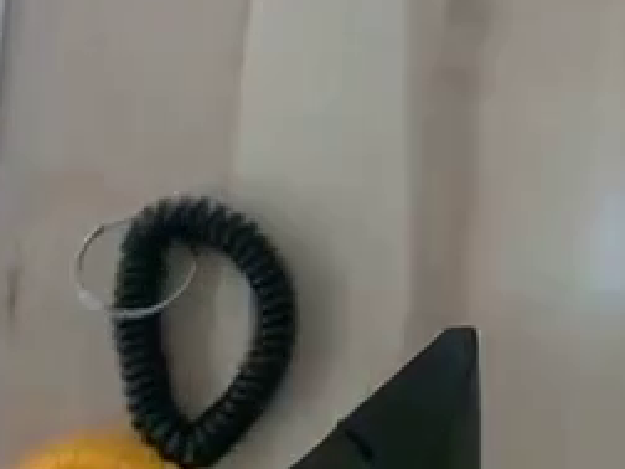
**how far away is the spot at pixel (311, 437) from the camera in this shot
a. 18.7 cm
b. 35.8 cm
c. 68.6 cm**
a

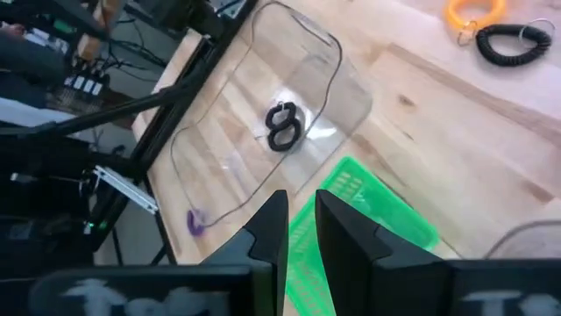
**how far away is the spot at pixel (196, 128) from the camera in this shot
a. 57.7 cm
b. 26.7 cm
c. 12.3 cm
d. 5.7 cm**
a

